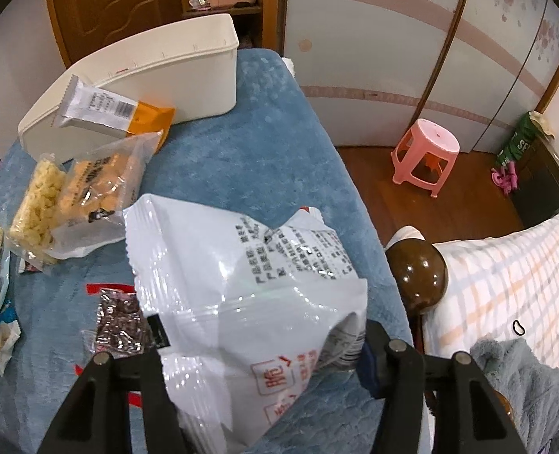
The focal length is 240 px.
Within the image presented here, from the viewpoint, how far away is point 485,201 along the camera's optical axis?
113.8cm

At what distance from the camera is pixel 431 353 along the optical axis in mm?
272

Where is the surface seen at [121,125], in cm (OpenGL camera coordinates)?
(-15.1, 9.9, -17.7)

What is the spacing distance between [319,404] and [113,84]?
31.8cm

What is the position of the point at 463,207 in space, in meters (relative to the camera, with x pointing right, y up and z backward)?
(1.068, 0.124, -1.087)

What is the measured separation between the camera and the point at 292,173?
0.21 m

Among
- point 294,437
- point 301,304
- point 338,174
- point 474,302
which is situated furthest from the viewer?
point 474,302

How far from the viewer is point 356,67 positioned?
0.80 meters

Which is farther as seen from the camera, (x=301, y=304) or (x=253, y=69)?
(x=253, y=69)

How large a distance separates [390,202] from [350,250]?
102.3cm

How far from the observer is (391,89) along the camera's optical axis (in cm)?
90.1

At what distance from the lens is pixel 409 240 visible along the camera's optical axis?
30.6 centimetres

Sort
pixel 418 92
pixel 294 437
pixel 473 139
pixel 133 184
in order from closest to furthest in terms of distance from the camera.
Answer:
pixel 294 437 < pixel 133 184 < pixel 418 92 < pixel 473 139

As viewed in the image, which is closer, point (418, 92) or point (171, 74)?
point (171, 74)

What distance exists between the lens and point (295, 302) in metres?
0.07

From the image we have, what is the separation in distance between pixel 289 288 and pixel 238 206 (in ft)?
0.41

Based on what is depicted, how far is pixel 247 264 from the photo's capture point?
0.247 feet

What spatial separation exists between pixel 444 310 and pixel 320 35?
923 mm

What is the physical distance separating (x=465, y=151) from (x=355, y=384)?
193.7cm

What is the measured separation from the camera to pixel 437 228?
1.00 m

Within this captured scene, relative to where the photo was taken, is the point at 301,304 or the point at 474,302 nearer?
the point at 301,304

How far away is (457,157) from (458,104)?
487 millimetres

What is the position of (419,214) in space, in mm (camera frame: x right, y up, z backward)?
(691, 66, -1037)
